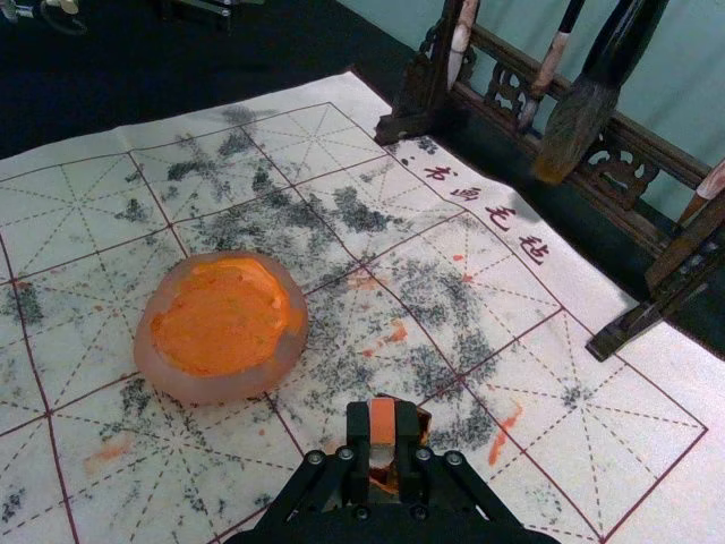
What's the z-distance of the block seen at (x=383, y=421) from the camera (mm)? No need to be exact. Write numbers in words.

One hundred fifty millimetres.

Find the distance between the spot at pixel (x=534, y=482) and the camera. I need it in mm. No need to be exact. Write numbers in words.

Two hundred twenty-four millimetres.

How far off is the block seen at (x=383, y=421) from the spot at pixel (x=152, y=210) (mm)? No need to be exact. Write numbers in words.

Two hundred fifty-five millimetres.

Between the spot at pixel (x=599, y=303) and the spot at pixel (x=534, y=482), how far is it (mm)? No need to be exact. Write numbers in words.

One hundred forty-one millimetres.

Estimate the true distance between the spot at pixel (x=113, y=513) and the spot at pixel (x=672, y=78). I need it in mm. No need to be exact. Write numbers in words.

Four hundred sixty millimetres.

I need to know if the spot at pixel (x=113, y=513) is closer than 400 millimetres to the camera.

Yes.

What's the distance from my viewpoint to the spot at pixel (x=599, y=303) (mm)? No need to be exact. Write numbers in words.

Three hundred six millimetres.

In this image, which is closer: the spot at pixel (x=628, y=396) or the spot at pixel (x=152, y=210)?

The spot at pixel (x=628, y=396).

